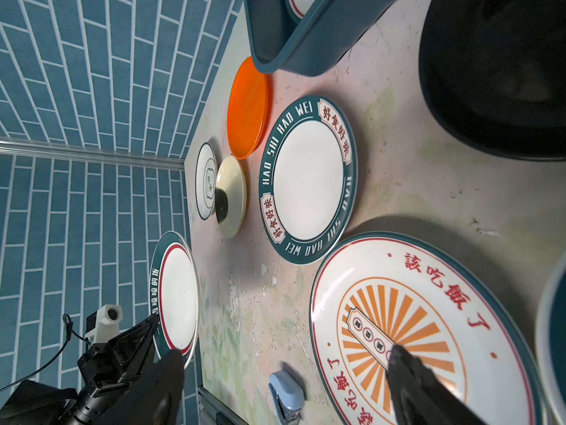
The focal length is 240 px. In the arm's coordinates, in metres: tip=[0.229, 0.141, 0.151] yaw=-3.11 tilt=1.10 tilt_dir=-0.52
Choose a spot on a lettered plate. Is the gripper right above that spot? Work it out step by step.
Lettered plate: at (392, 293)
Going straight down, the gripper lands at: (446, 302)
Offset right in the picture ≈ -0.041 m
Offset up in the picture ≈ -0.003 m
Picture right, in the arm's axes = (cos(yaw), sin(yaw)) = (cos(-3.11), sin(-3.11)) = (-1.000, -0.032)
Picture up, in the arm's axes = (-sin(yaw), cos(yaw)) = (0.032, -1.000)
Move = offset right × picture right + offset up × picture up = -0.041 × (-1.000, -0.032) + (-0.003) × (0.032, -1.000) = (0.041, 0.004) m
Goal = tip + move = (0.229, 0.141) + (0.041, 0.004) = (0.270, 0.145) m
Length of the move = √(0.041² + 0.004²) = 0.041 m
Lined up (within 0.02 m)? 0.041 ≥ 0.02, so no
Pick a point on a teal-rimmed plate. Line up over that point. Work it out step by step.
Teal-rimmed plate: at (173, 278)
Going straight down, the gripper lands at: (446, 302)
Offset right in the picture ≈ -0.310 m
Offset up in the picture ≈ -0.022 m, ignoring height (the point only appears above the landing spot because of the viewpoint)
Picture right, in the arm's axes = (cos(yaw), sin(yaw)) = (cos(-3.11), sin(-3.11)) = (-1.000, -0.032)
Picture up, in the arm's axes = (-sin(yaw), cos(yaw)) = (0.032, -1.000)
Move = offset right × picture right + offset up × picture up = -0.310 × (-1.000, -0.032) + (-0.022) × (0.032, -1.000) = (0.309, 0.032) m
Goal = tip + move = (0.229, 0.141) + (0.309, 0.032) = (0.538, 0.173) m
Length of the move = √(0.309² + 0.032²) = 0.311 m
Lined up to begin with (within 0.02 m)? 0.311 ≥ 0.02, so no
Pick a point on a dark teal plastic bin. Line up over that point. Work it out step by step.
Dark teal plastic bin: at (302, 47)
Going straight down, the gripper lands at: (446, 302)
Offset right in the picture ≈ -0.081 m
Offset up in the picture ≈ 0.193 m
Picture right, in the arm's axes = (cos(yaw), sin(yaw)) = (cos(-3.11), sin(-3.11)) = (-1.000, -0.032)
Picture up, in the arm's axes = (-sin(yaw), cos(yaw)) = (0.032, -1.000)
Move = offset right × picture right + offset up × picture up = -0.081 × (-1.000, -0.032) + 0.193 × (0.032, -1.000) = (0.087, -0.190) m
Goal = tip + move = (0.229, 0.141) + (0.087, -0.190) = (0.316, -0.049) m
Length of the move = √(0.087² + (-0.190)²) = 0.209 m
Lined up to begin with (within 0.02 m)? 0.209 ≥ 0.02, so no
